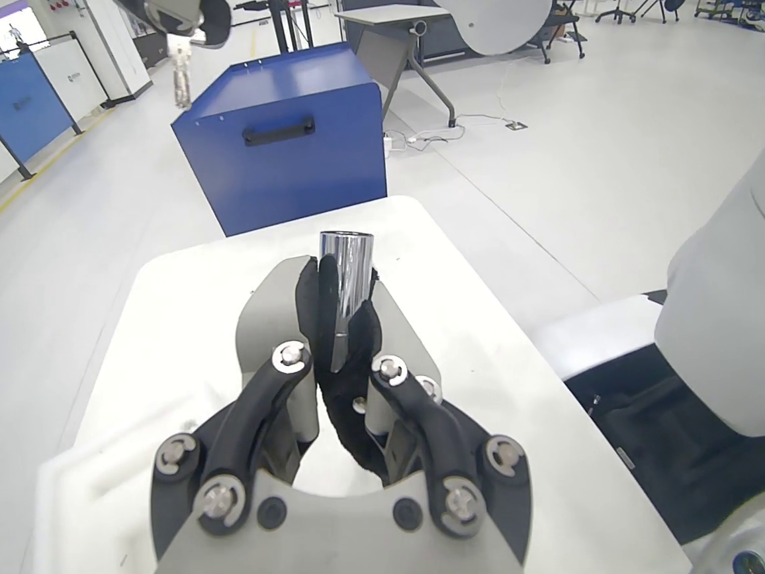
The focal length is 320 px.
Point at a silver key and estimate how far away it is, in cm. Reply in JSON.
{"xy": [179, 45], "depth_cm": 14.7}
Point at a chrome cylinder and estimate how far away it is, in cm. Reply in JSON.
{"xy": [346, 251], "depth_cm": 11.2}
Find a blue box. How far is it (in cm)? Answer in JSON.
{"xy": [284, 138], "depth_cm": 60.9}
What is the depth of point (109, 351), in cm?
50.0
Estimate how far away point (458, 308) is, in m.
0.451
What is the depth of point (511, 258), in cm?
141.5
